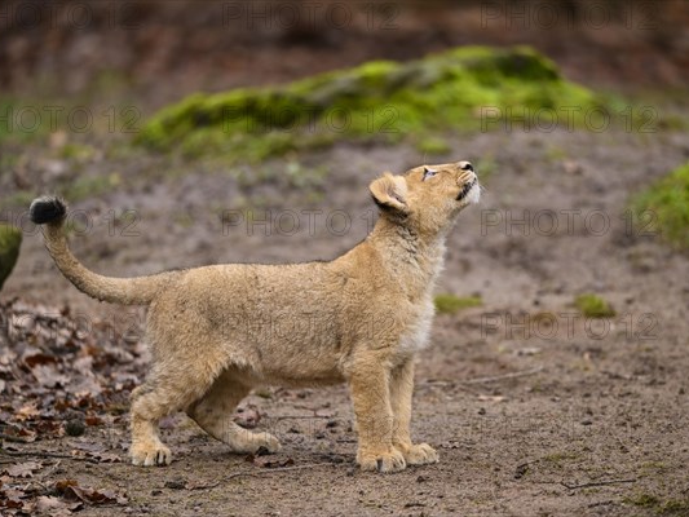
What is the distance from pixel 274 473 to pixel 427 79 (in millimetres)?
24253

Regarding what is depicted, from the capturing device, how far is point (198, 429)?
20159 millimetres

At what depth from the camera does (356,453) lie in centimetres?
1809

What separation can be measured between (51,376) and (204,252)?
10.4m

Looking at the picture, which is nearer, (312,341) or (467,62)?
(312,341)

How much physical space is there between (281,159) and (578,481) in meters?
22.1

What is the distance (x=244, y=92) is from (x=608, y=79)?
1383cm

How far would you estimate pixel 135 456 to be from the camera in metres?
17.3

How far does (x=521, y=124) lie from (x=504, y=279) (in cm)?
976

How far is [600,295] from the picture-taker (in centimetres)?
2846

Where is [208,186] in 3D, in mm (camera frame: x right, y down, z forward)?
(-2049, -1083, 36410)

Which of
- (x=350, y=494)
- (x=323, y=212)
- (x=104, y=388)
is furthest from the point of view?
(x=323, y=212)

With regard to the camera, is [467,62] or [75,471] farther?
[467,62]

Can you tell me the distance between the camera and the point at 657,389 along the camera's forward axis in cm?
2160

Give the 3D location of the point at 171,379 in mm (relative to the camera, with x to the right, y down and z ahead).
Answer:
(-1249, 872, 17393)

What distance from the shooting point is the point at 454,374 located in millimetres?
23670

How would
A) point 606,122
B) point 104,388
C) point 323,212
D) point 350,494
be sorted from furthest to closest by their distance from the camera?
point 606,122, point 323,212, point 104,388, point 350,494

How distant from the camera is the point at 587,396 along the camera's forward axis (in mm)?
21480

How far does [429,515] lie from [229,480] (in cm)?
236

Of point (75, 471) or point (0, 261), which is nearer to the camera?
point (75, 471)

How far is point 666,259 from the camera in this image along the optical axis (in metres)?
30.3

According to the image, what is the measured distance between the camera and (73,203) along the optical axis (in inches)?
1423

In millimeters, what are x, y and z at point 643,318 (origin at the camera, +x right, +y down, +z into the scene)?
(3285, 661, 26525)
